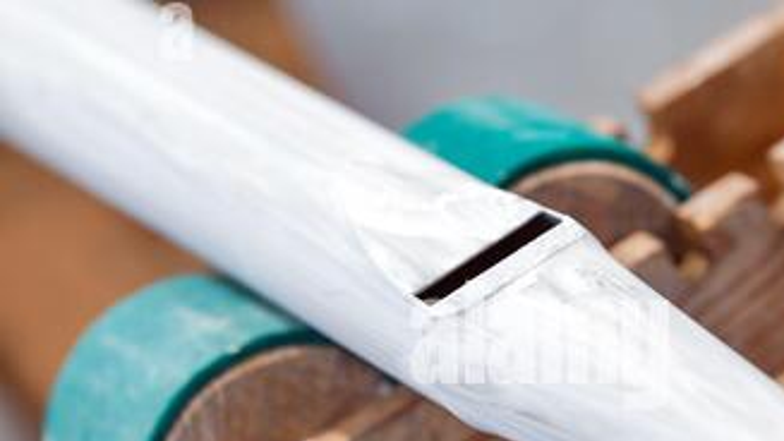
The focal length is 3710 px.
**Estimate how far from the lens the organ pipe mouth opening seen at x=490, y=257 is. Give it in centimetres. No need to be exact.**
108 cm.

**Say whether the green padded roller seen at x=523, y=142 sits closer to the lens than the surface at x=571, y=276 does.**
No.

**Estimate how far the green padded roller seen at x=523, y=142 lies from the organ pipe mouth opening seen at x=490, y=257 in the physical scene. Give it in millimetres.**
160 mm.

